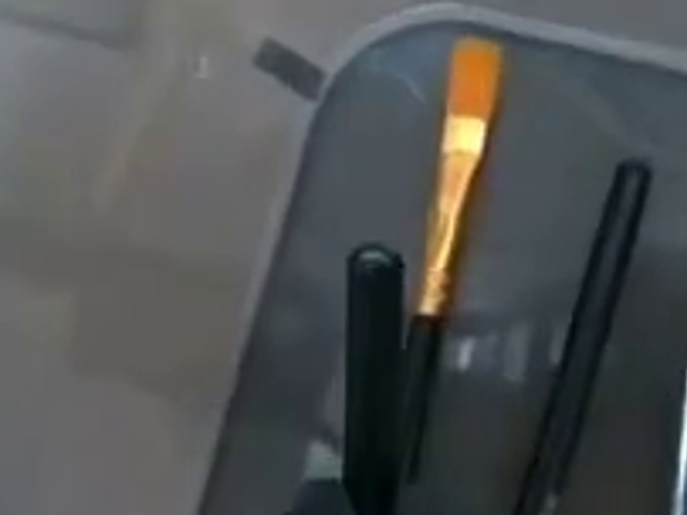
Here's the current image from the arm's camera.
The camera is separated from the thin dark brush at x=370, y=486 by 10.6 cm.
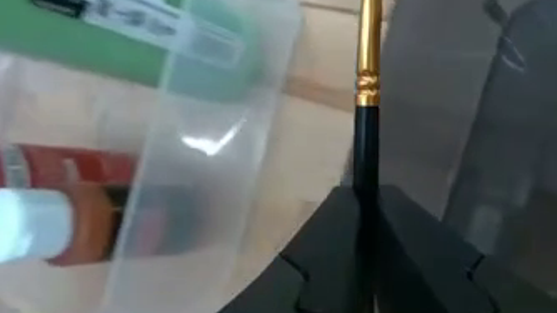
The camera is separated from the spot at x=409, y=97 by 22.8 cm.
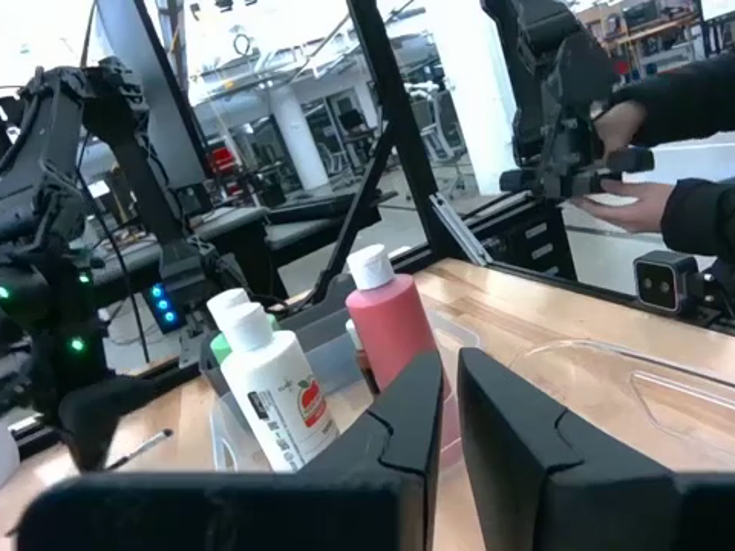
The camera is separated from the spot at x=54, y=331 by 45.2 cm.
